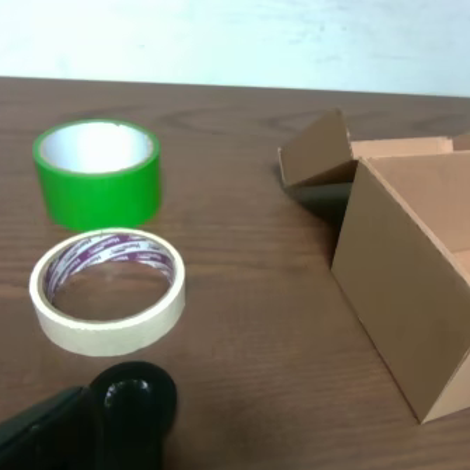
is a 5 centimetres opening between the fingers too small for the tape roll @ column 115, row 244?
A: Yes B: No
A
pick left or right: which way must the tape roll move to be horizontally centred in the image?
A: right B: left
A
